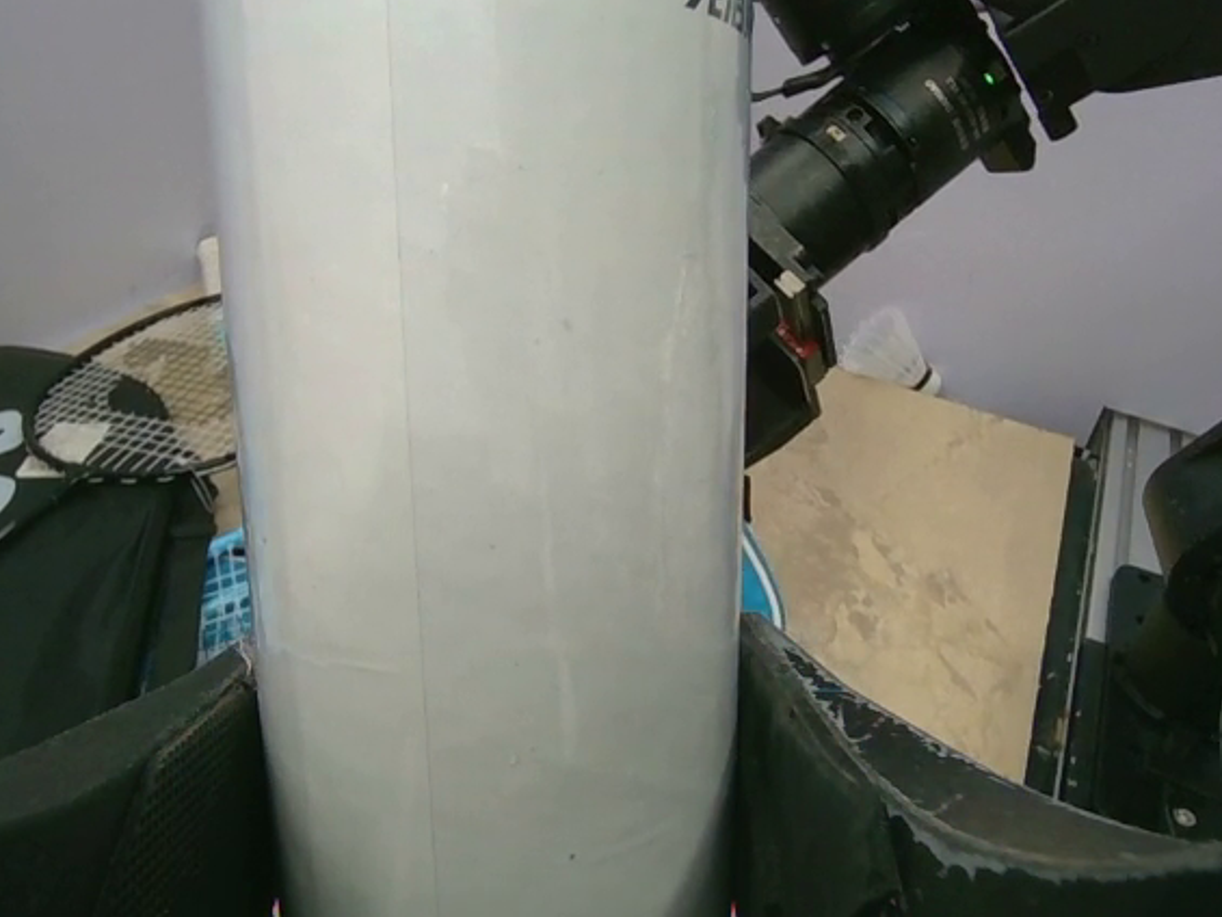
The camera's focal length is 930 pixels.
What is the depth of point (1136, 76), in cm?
29.9
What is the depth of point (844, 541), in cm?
57.7
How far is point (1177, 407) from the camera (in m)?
0.689
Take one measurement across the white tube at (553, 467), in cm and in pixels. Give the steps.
Actual size ~ 5.1 cm
Endpoints: (243, 467), (738, 467)
Size in the image = 738 - 243 = 495 px
